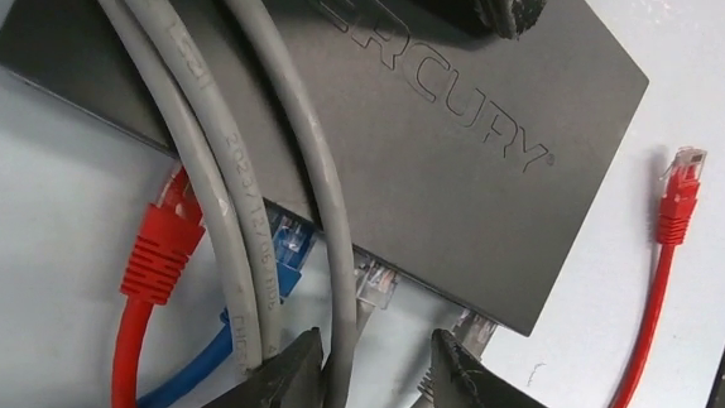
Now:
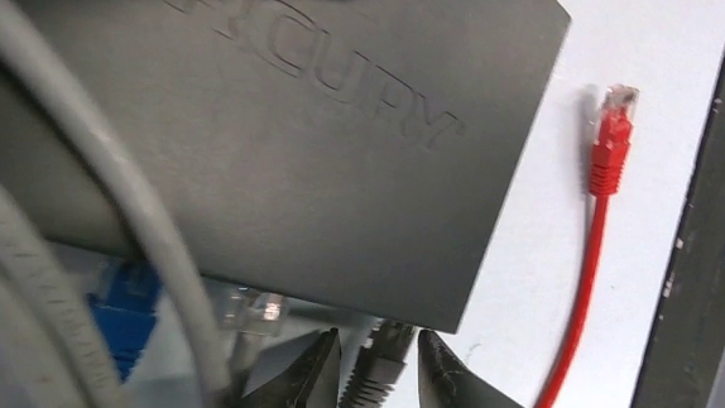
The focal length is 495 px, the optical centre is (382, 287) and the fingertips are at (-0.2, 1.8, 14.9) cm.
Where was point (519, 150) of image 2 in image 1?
[598, 184]
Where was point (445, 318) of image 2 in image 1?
[522, 320]
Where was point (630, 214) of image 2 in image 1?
[696, 267]
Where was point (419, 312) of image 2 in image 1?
[501, 310]
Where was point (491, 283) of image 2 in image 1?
[560, 308]
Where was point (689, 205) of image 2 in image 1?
out of view
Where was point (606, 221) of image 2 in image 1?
[671, 269]
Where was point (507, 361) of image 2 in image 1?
[569, 387]
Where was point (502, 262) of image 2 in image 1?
[571, 290]
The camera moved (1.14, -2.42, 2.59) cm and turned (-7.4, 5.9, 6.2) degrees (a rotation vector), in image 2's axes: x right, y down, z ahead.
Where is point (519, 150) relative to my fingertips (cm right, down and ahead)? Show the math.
Match in image 1: (598, 184)
Lens distortion: small
With the camera's turn undone = (598, 184) rotated by (7.4, -5.9, -6.2) degrees = (531, 100)
Parallax in y = 100 - 150 = -50 px
Pixels from centre = 100 - 287 = -187 px
Depth = (focal length · move down - pixels from centre · move ahead) / parallax = (495 · (-2.42) - (-187) · 2.59) / (-50) = (-1197.9 - (-484.33)) / (-50) = -713.57 / (-50) = 14.3 cm
Right of the camera = (x - centre x) · depth / focal length = (519 - 382) · 14.3 / 495 = 4.0 cm
Down from the camera = (y - centre y) · depth / focal length = (150 - 287) · 14.3 / 495 = -4.0 cm
From the fingertips = (right, down, depth) - fingertips = (4.0, -4.0, 14.3) - (-0.2, 1.8, 14.9) = (4.2, -5.8, -0.6) cm
If I closed now, would that point be between the fingertips? no
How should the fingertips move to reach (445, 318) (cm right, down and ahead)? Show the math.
Match in image 1: (522, 320)
Lens distortion: small
With the camera's turn undone = (522, 320) rotated by (7.4, -5.9, -6.2) degrees = (468, 244)
Parallax in y = 244 - 318 = -74 px
Pixels from centre = 244 - 287 = -43 px
Depth = (focal length · move down - pixels from centre · move ahead) / parallax = (495 · (-2.42) - (-43) · 2.59) / (-74) = (-1197.9 - (-111.37)) / (-74) = -1086.53 / (-74) = 14.7 cm
Right of the camera = (x - centre x) · depth / focal length = (445 - 382) · 14.7 / 495 = 1.9 cm
Down from the camera = (y - centre y) · depth / focal length = (318 - 287) · 14.7 / 495 = 0.9 cm
From the fingertips = (right, down, depth) - fingertips = (1.9, 0.9, 14.7) - (-0.2, 1.8, 14.9) = (2.1, -0.9, -0.2) cm
If I closed now, would that point be between the fingertips? maybe
